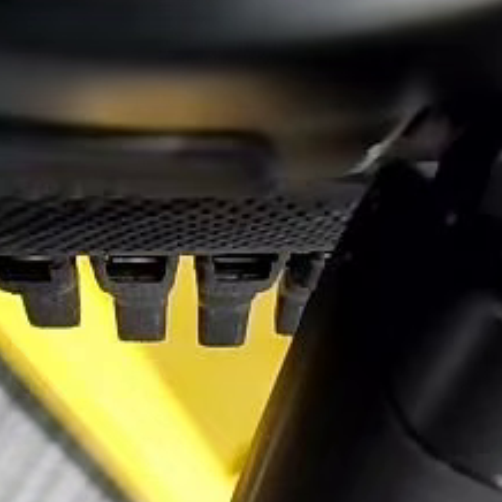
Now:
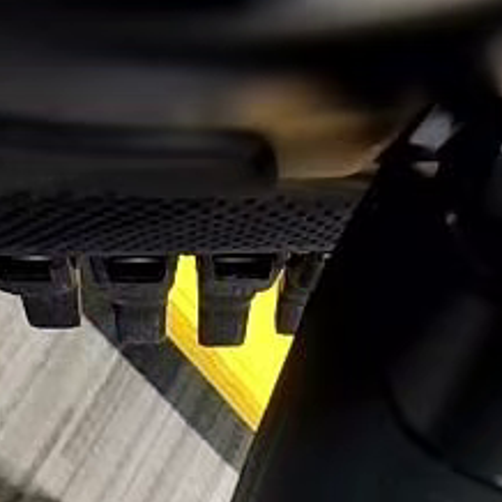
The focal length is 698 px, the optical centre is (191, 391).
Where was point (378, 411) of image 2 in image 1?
on the gripper
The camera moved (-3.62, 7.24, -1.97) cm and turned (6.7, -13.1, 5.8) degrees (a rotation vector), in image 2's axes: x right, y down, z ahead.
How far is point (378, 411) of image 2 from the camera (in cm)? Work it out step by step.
In image 1: it moves with the camera, so can't triangulate
Depth by eye ≈ 7.2 cm
